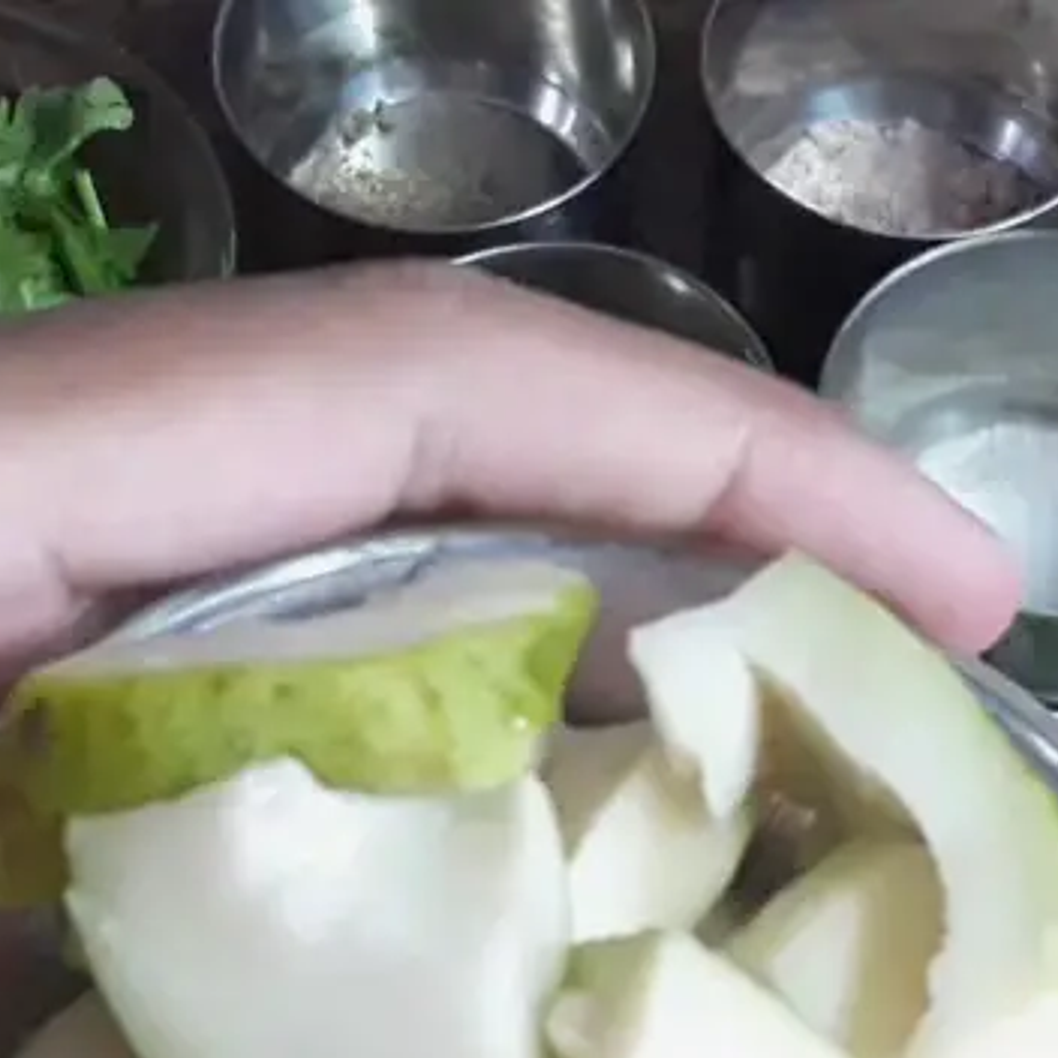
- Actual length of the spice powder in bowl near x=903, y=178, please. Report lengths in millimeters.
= 39
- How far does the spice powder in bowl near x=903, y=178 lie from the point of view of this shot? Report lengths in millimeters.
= 638
